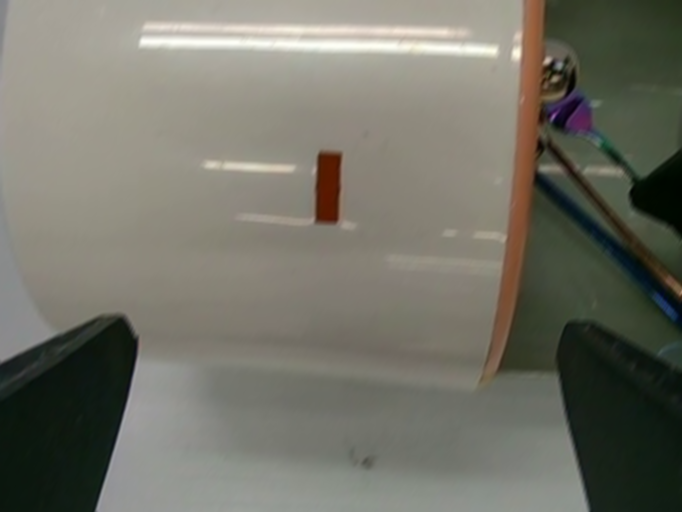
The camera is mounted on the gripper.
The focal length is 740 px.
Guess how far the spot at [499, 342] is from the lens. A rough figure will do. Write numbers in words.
Twenty-five centimetres
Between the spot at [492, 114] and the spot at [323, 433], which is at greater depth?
The spot at [323, 433]
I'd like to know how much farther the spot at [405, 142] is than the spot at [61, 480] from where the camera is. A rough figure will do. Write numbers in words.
Ten centimetres
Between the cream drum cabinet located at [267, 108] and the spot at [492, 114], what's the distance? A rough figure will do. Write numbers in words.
Seven centimetres
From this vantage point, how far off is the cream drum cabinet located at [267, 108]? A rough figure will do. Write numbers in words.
Twenty-two centimetres
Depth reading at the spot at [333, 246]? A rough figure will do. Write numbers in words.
Twenty-three centimetres
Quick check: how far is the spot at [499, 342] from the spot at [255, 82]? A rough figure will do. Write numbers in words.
Twelve centimetres
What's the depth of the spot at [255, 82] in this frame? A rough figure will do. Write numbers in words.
Twenty-two centimetres
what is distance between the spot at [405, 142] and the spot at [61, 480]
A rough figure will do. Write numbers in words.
Fourteen centimetres
